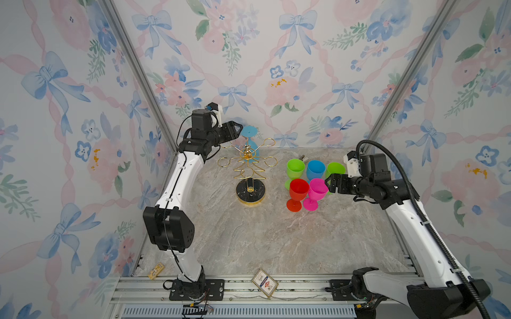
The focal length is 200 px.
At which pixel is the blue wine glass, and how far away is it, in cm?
(315, 169), 93.0 cm
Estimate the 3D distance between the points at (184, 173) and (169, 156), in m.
0.78
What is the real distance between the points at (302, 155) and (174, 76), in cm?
78.4
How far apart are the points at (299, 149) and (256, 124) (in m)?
0.32
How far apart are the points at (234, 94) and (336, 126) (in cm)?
60.2
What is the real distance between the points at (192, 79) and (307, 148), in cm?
75.3
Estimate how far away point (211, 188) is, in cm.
105.2
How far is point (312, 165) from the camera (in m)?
0.95
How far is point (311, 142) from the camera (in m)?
1.24
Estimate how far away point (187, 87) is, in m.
0.96
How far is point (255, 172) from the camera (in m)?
0.91
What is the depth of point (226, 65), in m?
0.89
